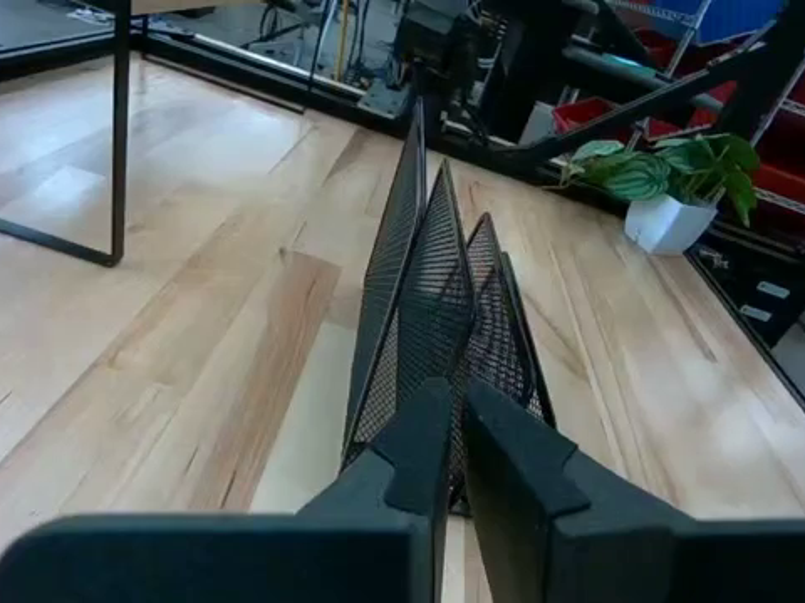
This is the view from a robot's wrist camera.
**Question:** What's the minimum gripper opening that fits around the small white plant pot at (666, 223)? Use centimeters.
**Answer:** 8.9

